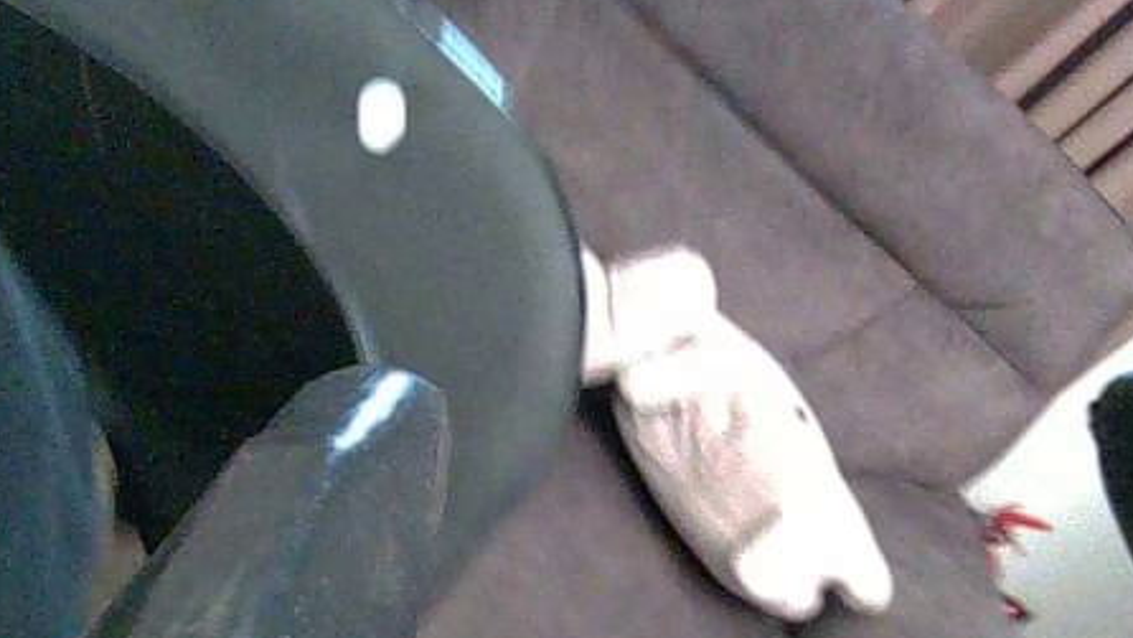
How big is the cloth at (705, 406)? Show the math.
Actual size ≈ 36.5 cm
Edge pixels: (621, 260), (821, 605)
Size in pixels = √((821 − 621)² + (605 − 260)²) = 399 px
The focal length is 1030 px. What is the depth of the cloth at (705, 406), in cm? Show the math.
Distance = focal length × actual size ÷ size in pixels = 1030 × 36.5 ÷ 399 = 94.2 cm
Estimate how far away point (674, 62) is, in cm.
107.6
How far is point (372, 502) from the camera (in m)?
0.08
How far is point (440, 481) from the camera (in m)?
0.10
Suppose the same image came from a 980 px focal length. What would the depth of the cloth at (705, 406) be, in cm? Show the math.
Distance = focal length × actual size ÷ size in pixels = 980 × 36.5 ÷ 399 = 89.6 cm
